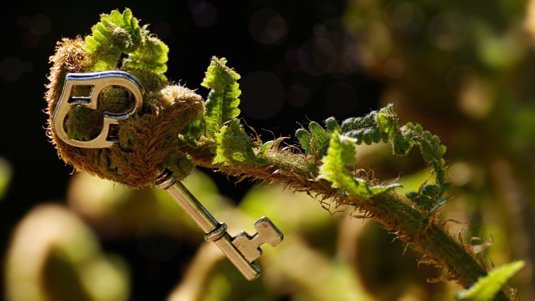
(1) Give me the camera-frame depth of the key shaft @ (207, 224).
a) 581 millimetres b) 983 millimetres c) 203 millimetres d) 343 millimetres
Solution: c
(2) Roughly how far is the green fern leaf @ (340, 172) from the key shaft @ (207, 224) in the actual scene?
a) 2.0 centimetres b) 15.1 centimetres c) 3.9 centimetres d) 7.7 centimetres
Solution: c
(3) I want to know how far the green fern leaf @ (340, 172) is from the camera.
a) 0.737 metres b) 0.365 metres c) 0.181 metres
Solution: c
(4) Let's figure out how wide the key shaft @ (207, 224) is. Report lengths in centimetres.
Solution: 0.4 centimetres
